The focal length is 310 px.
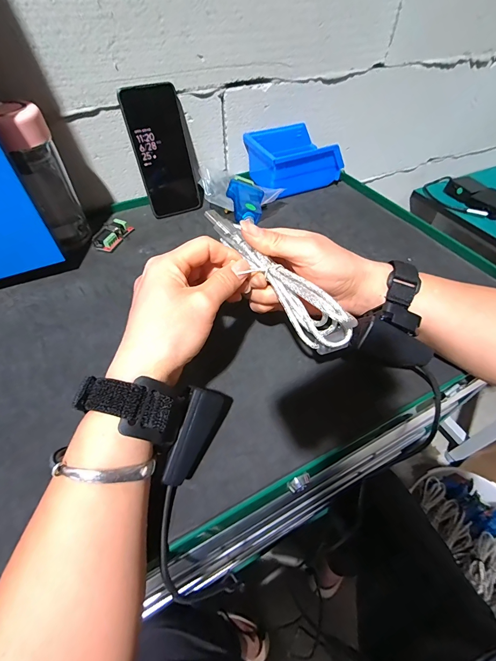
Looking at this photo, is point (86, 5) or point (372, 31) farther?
point (372, 31)

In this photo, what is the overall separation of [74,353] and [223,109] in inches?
16.45

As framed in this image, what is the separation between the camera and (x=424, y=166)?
0.782m

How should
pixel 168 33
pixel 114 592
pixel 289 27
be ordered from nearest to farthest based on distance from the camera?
pixel 114 592, pixel 168 33, pixel 289 27

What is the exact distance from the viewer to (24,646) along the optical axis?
0.477 ft

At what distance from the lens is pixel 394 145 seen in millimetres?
692

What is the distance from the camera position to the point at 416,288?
0.889 ft

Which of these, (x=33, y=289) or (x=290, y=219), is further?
(x=290, y=219)

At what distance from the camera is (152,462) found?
0.208 meters

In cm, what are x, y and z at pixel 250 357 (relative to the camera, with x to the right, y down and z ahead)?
(0.3, 2.8, 32.2)

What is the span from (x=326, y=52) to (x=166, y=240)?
391mm

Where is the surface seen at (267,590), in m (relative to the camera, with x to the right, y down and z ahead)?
(0.054, 0.745, 0.895)

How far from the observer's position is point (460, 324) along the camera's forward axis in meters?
0.268

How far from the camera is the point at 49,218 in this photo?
1.366ft

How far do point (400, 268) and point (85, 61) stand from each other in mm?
436

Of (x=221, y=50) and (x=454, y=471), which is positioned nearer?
(x=221, y=50)

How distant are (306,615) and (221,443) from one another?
0.912 m

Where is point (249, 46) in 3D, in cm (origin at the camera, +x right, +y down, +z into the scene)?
(0.3, -39.9, 44.0)

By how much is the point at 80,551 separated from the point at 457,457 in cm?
125.8

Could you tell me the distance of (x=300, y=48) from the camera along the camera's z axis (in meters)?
0.473

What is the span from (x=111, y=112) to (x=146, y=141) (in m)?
0.054

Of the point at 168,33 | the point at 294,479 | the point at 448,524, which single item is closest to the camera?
the point at 294,479

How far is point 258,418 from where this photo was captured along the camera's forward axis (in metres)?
0.276
